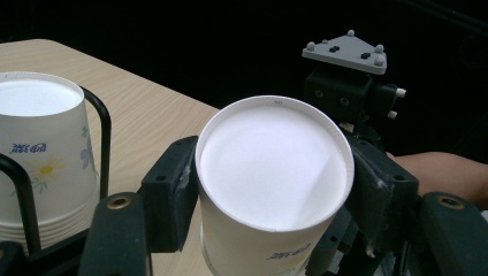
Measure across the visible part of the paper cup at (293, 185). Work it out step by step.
True size ~ 4.7 cm
Endpoints: (199, 185), (351, 185)
Size in the image = 351 - 199 = 152 px
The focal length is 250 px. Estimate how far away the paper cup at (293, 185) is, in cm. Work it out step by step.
Depth = focal length * true size / size in the image = 250 * 4.7 / 152 = 7.7 cm
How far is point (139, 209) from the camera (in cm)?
6.4
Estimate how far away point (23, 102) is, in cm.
14.0
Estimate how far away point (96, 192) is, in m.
0.201
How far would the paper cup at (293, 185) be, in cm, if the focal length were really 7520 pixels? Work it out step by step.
Depth = focal length * true size / size in the image = 7520 * 4.7 / 152 = 232.5 cm
